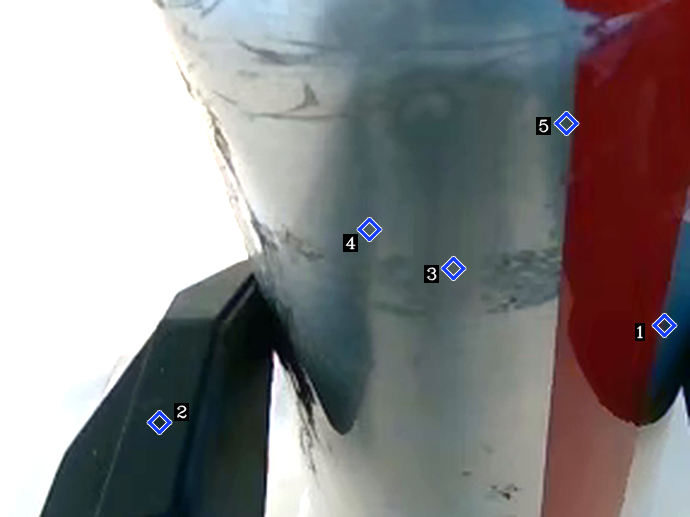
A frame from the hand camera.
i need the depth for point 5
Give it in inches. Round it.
3 in
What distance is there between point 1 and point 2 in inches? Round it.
2 in
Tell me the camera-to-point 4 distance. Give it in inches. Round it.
3 in
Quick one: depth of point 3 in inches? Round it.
3 in
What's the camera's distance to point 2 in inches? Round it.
4 in
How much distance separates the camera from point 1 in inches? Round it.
4 in
